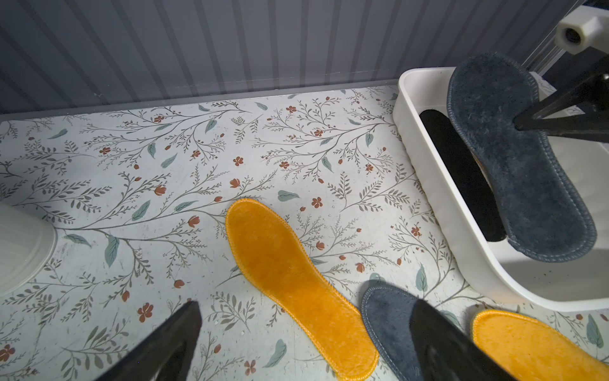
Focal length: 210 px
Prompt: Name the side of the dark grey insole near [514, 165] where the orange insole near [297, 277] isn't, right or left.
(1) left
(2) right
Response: 2

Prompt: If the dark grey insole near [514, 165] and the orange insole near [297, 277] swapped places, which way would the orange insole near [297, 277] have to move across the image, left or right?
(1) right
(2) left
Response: 1

